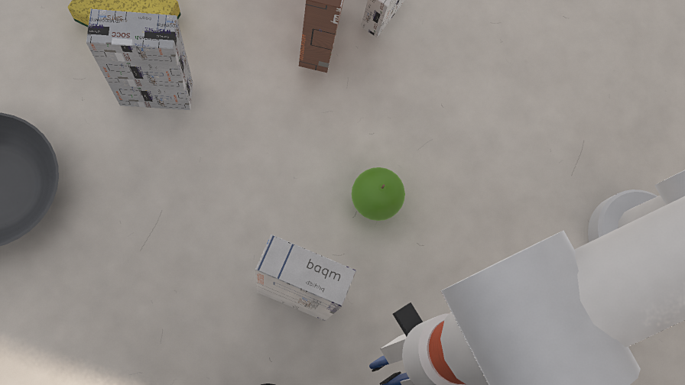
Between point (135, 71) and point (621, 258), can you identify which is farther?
point (135, 71)

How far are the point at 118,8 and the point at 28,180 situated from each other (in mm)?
236

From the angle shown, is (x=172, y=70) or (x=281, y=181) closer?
(x=172, y=70)

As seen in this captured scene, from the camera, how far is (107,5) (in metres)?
0.850

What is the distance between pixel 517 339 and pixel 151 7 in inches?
25.81

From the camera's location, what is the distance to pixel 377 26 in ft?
2.918

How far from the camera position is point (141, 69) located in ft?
2.449

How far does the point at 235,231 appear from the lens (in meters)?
0.829

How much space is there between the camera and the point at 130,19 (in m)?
0.700

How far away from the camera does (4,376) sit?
2.495ft

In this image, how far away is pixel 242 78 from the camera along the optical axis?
34.64 inches

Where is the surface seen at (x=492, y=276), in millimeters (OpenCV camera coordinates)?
(86, 48, 394)

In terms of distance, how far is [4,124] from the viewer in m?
0.804

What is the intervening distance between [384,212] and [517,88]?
269mm

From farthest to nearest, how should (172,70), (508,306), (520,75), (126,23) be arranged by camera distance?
1. (520,75)
2. (172,70)
3. (126,23)
4. (508,306)

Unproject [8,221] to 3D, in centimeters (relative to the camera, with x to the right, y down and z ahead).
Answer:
(-38.7, 3.3, 79.8)

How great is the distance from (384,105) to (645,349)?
443mm
